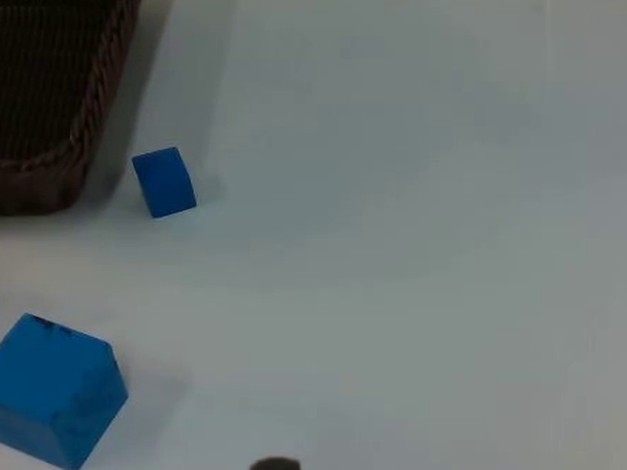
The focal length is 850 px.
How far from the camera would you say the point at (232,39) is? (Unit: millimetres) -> The point at (232,39) sits 663 millimetres from the camera.
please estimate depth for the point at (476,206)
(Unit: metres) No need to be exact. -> The distance between the lens and the point at (476,206) is 0.54 metres.
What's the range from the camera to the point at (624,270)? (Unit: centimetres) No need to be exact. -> The camera sees the point at (624,270) at a depth of 50 centimetres.
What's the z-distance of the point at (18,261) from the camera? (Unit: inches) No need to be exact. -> Seen from the camera, the point at (18,261) lies at a depth of 20 inches.
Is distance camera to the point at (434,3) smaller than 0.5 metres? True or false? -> false
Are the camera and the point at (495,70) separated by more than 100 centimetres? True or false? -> false
